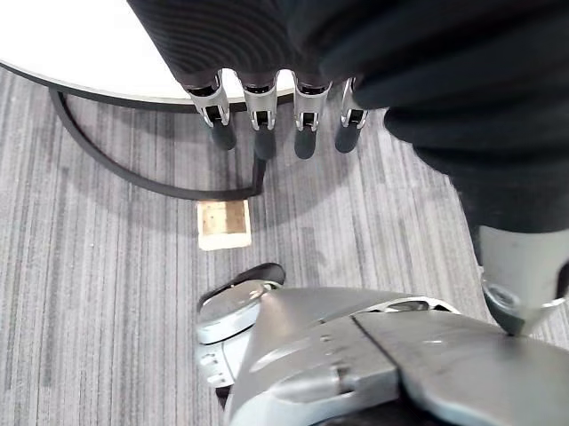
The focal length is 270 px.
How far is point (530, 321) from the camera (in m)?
0.099
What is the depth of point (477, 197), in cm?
7.0
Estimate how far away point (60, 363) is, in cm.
49.6
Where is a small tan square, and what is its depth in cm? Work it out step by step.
Position in the image: (225, 223)
Opposite edges: (197, 226), (249, 224)
Size in pixels = sqrt((249 - 197)^2 + (226 - 224)^2) = 52 px
Actual size ≈ 11.1 cm
Depth = focal length * actual size / size in pixels = 270 * 11.1 / 52 = 57.6 cm
